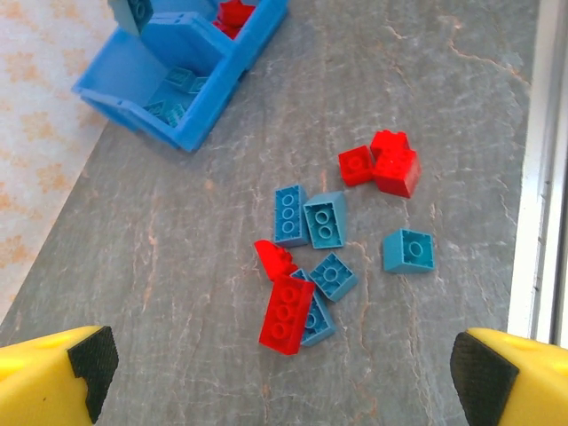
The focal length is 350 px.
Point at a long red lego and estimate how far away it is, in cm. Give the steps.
Location: (290, 297)
Opposite edges: (277, 350), (296, 279)
Apparent size = sqrt((296 - 277)^2 + (350 - 279)^2) = 73 px
Physical size: about 6.3 cm
Depth = focal length * physical size / apparent size = 350 * 6.3 / 73 = 30.2 cm
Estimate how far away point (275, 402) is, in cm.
32.0
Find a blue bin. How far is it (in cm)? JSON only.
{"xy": [122, 82], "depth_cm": 60.7}
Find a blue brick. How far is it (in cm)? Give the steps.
Location: (406, 248)
Opposite edges: (383, 250), (433, 250)
Apparent size = 433 - 383 = 50 px
Physical size: about 4.2 cm
Depth = focal length * physical size / apparent size = 350 * 4.2 / 50 = 29.4 cm
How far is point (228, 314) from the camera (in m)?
0.38
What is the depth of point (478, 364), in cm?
8.2
